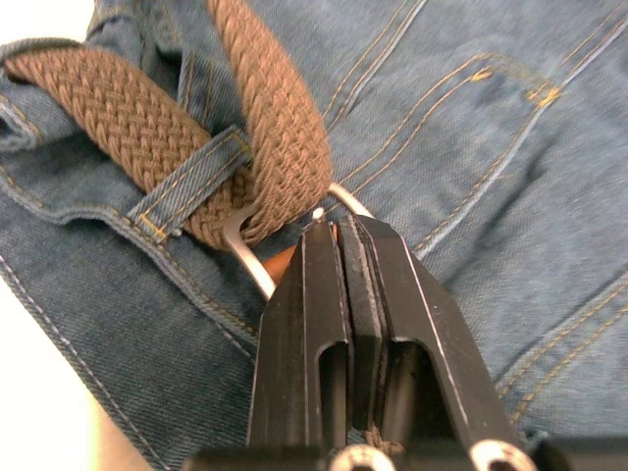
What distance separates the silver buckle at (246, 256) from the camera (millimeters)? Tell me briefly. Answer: The estimated depth of the silver buckle at (246, 256) from the camera is 101 mm.
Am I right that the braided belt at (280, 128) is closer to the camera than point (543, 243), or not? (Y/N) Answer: Y
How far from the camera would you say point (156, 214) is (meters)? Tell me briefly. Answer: In this image, the depth of point (156, 214) is roughly 0.112 m.
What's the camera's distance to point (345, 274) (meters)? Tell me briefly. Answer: The range from the camera to point (345, 274) is 0.069 m.
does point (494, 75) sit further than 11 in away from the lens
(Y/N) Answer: N
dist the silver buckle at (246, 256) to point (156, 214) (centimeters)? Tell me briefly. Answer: Between the silver buckle at (246, 256) and point (156, 214), the distance is 3.3 cm.
